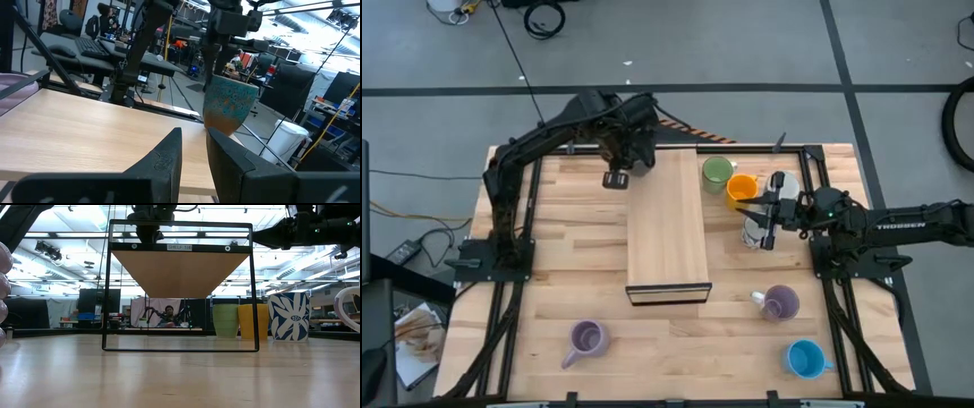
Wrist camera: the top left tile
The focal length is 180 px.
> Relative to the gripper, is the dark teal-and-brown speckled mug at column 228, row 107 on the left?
No
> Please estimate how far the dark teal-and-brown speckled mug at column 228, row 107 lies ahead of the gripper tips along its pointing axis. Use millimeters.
226
